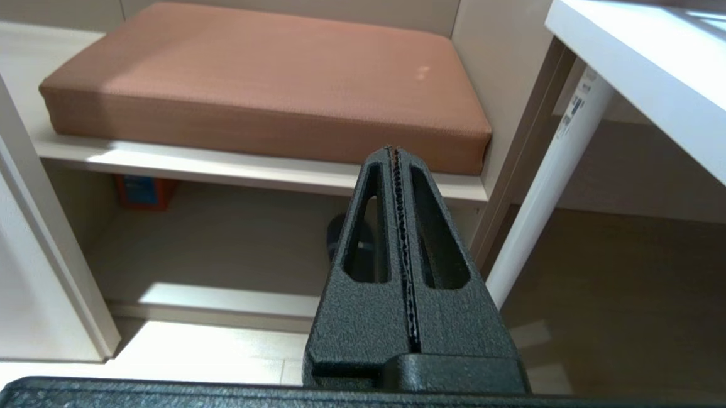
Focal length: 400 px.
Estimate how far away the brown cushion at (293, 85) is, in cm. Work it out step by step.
Actual size ≈ 64.7 cm
Opposite edges: (67, 62), (479, 105)
Size in the image = √((479 - 67)² + (105 - 62)²) = 414 px
Depth = focal length × actual size / size in the image = 400 × 64.7 / 414 = 62.5 cm
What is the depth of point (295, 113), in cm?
58.6
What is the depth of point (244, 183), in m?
0.597
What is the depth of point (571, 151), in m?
0.459
